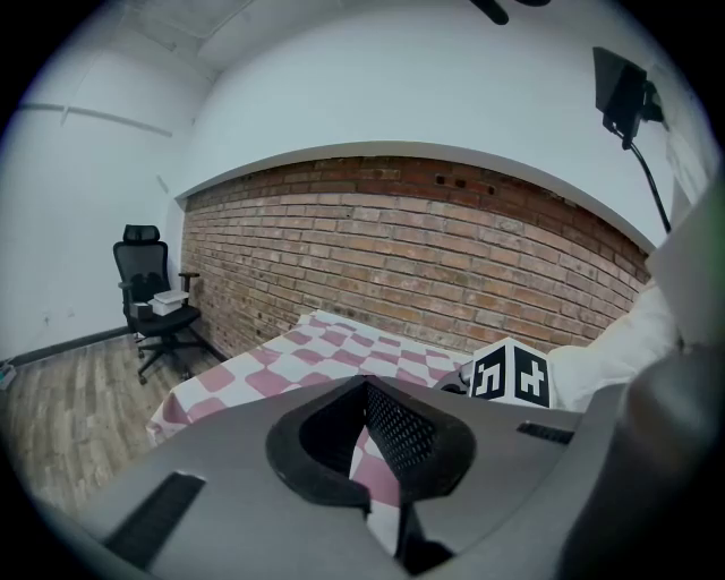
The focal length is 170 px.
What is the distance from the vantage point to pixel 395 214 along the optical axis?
617 millimetres

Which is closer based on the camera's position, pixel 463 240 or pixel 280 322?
pixel 463 240

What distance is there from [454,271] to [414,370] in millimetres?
376

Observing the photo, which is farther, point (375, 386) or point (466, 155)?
point (466, 155)

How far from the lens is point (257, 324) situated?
94.8 centimetres

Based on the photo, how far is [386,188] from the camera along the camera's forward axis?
613mm

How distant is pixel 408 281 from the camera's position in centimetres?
63.7

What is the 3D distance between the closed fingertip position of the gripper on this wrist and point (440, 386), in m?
0.198

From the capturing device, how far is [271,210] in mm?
810

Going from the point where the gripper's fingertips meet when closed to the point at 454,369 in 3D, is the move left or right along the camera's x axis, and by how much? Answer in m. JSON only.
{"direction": "right", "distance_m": 0.280}

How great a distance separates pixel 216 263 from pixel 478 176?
5.329 ft

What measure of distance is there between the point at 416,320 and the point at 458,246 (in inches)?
12.52

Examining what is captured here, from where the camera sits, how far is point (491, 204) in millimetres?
500

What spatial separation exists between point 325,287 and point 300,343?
1.049 ft

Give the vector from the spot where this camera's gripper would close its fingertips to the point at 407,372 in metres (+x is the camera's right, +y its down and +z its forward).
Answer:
(0.114, 0.170, 0.328)

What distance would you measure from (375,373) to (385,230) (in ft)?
1.650

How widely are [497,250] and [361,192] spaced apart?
571 mm

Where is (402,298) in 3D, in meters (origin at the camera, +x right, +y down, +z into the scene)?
(0.154, 0.029, 0.652)

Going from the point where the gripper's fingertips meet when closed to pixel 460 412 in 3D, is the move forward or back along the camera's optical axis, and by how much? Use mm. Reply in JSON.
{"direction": "back", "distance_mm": 52}

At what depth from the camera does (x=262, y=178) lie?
81.1cm

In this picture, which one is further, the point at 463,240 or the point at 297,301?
the point at 297,301

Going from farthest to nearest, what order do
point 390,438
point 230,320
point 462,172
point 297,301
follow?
point 230,320 → point 297,301 → point 462,172 → point 390,438

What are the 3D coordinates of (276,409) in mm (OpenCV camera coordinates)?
(-38, 53, 63)

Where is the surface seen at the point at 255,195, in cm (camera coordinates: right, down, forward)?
(-63.6, -56.8, 84.0)

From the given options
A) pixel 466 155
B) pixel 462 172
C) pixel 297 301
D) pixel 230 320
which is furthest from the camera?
pixel 230 320

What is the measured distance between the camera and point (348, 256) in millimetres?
701

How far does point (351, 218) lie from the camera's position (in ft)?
2.212
